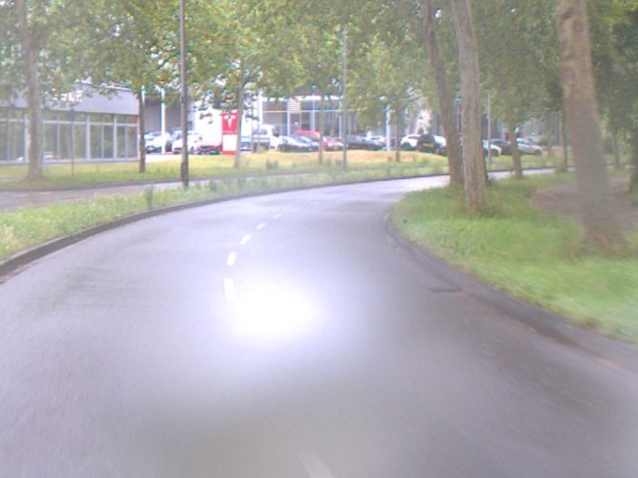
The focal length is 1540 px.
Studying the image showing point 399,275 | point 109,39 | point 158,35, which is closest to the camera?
point 399,275

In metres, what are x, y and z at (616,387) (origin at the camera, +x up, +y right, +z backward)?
(-1.01, 2.11, -11.56)

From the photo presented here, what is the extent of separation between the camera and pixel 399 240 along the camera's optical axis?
3235 cm

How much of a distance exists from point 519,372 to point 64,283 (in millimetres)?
8054

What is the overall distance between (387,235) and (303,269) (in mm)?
11016

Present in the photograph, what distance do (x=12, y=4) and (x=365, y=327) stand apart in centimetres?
5708

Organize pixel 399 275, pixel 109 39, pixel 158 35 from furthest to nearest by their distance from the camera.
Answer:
pixel 158 35 → pixel 109 39 → pixel 399 275

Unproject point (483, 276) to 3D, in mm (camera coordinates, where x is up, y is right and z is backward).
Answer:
(-456, 2087, -20414)

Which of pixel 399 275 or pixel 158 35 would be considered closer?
pixel 399 275

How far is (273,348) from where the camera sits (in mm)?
13461

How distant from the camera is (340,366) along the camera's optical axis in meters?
12.2

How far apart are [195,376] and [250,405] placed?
3.96 feet

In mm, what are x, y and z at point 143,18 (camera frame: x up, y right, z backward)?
(9678, -8014, -70407)

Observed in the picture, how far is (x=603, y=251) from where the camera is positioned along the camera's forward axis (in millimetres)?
21509

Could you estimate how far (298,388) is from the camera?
10821mm

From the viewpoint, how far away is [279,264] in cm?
2417

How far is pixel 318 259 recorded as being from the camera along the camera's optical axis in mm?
25618

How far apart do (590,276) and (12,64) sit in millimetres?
53679

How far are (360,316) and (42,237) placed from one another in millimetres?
10203

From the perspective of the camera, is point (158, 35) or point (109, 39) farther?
point (158, 35)

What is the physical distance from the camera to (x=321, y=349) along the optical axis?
13.4 metres

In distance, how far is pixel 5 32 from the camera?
60.7 metres
